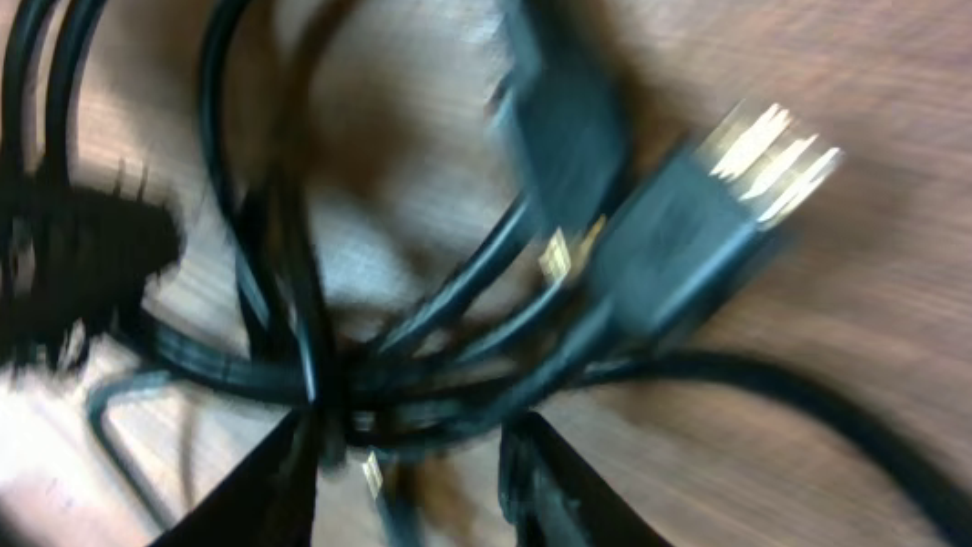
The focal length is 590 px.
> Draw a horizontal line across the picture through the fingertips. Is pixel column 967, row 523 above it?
no
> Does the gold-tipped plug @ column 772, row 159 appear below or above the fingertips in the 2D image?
above
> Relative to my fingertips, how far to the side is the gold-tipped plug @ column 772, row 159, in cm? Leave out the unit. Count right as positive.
+4.7
